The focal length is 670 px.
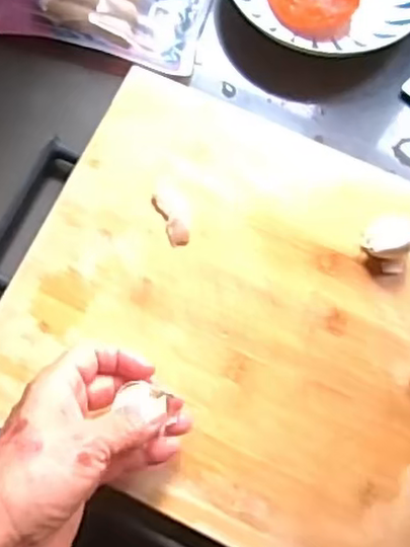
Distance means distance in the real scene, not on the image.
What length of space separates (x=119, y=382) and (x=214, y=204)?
0.487 feet

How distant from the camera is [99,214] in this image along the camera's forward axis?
1.559 ft

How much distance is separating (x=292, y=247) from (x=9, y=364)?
0.211 metres

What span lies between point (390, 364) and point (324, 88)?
0.226 meters

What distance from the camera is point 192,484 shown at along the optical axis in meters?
0.440

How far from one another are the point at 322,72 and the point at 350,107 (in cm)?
3.7

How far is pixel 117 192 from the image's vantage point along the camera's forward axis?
479mm

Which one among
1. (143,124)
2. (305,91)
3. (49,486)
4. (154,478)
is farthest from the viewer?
(305,91)

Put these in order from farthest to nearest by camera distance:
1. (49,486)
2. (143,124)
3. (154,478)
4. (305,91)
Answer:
1. (305,91)
2. (143,124)
3. (154,478)
4. (49,486)

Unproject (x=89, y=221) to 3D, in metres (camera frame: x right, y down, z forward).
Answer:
(-0.083, -0.037, 0.474)

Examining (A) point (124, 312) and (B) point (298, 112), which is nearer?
(A) point (124, 312)

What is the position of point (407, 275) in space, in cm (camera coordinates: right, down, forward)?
(14.3, 0.0, 47.9)

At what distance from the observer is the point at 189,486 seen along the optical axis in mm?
439

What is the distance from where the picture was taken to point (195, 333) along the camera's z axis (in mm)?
462

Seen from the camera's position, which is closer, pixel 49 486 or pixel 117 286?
pixel 49 486

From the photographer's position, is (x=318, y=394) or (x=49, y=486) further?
(x=318, y=394)

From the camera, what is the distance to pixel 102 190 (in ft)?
1.573

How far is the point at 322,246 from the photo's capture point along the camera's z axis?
1.572ft

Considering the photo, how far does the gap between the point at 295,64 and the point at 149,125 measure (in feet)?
0.450

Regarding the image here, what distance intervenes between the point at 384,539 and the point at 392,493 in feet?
0.090

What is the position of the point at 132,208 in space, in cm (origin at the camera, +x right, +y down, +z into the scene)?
(-5.3, -4.7, 47.8)

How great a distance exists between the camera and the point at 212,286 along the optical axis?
0.470 m

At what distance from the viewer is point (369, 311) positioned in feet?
1.555
